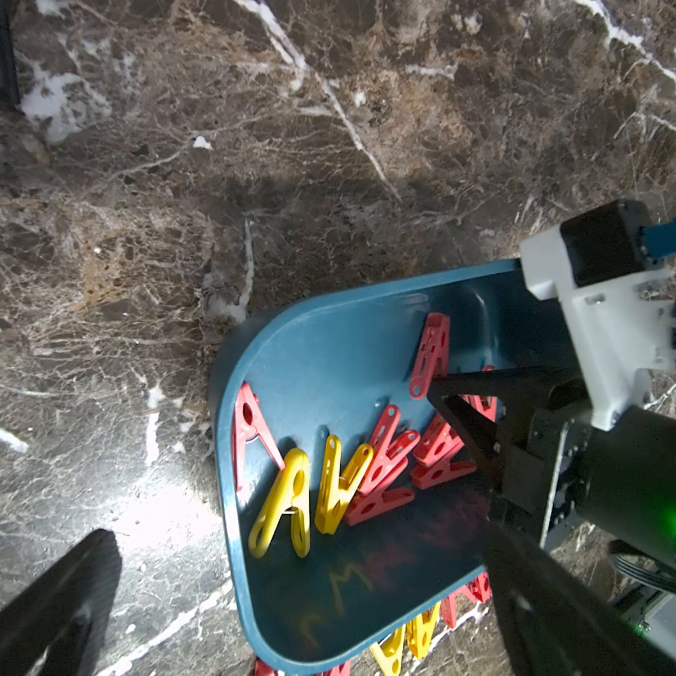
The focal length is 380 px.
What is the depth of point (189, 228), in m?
0.191
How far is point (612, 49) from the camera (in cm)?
32.9
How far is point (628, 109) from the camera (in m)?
0.351
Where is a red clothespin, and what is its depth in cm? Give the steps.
Pixel: (429, 357)
Opposite edges: (423, 398), (443, 314)
Size in the image = sqrt((443 - 423)^2 + (398 - 314)^2) = 86 px
Physical size: about 5.7 cm
Distance from the camera = focal length * physical size / size in the image = 380 * 5.7 / 86 = 25.2 cm
